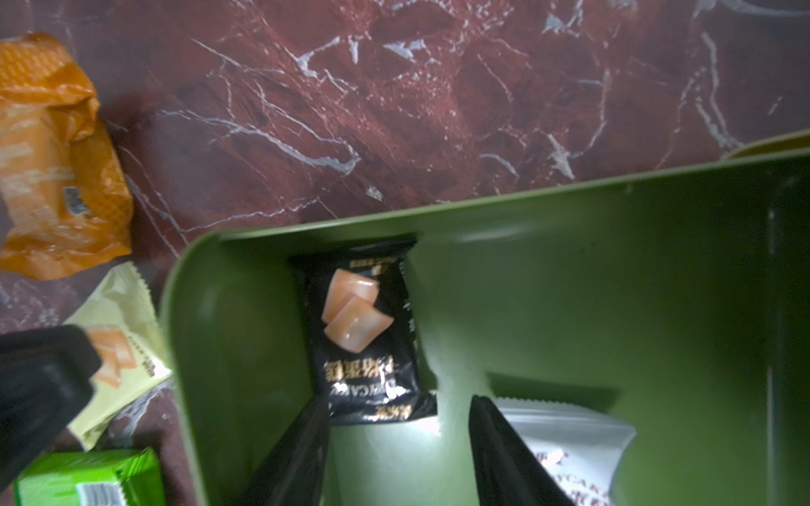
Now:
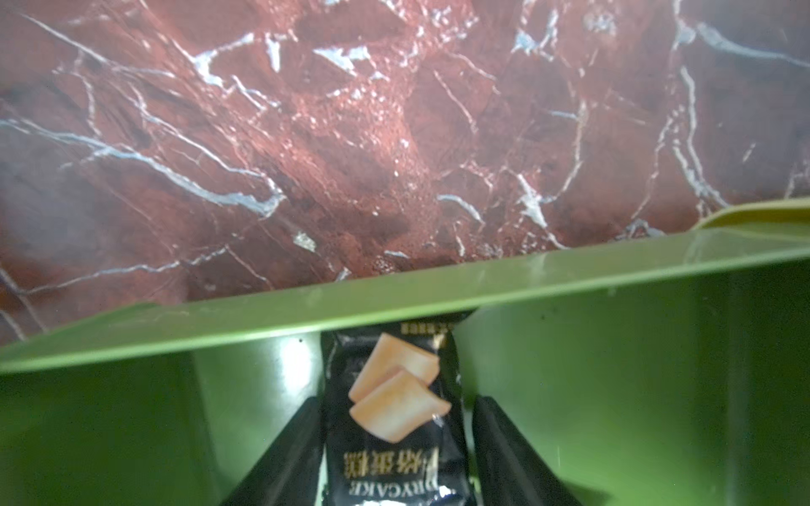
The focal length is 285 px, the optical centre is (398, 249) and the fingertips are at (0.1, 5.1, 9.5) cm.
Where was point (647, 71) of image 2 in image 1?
[668, 38]
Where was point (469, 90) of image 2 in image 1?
[506, 67]
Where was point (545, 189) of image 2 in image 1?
[573, 146]
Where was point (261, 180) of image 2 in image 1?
[343, 146]
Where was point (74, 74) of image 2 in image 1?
[219, 76]
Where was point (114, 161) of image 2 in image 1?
[243, 136]
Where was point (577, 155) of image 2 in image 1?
[602, 116]
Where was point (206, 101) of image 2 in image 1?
[306, 89]
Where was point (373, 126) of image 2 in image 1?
[428, 101]
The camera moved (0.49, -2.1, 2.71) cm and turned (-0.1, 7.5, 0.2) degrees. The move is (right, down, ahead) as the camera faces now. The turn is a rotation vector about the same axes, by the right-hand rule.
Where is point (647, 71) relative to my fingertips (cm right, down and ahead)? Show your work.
Same point in image 1: (668, 38)
Lens distortion: small
Corrected for the turn = (668, 38) rotated by (0.1, -7.5, -0.2) degrees = (604, 58)
Disparity in x = 604 - 647 = -43 px
Pixels from centre = 604 - 398 = 206 px
Depth = (focal length · move right - pixels from centre · move ahead) / disparity = (285 · 0.49 - 206 · 2.71) / (-43) = (139.65 - 558.26) / (-43) = -418.61 / (-43) = 9.7 cm
Right of the camera ≈ 8.5 cm
Down from the camera ≈ -5.7 cm
From the fingertips = (right, down, depth) - fingertips = (8.5, -5.7, 9.7) - (0.1, 5.1, 9.5) = (8.4, -10.8, 0.2) cm
Would the fingertips close on that exact spot? no
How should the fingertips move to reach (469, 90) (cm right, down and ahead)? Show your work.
Same point in image 1: (506, 67)
Lens distortion: small, but non-square pixels can throw off triangulation
Estimated depth ≈ 9.6 cm
Right of the camera ≈ 2.4 cm
Down from the camera ≈ -5.0 cm
From the fingertips = (right, down, depth) - fingertips = (2.4, -5.0, 9.6) - (0.1, 5.1, 9.5) = (2.3, -10.1, 0.1) cm
Would the fingertips close on that exact spot? no
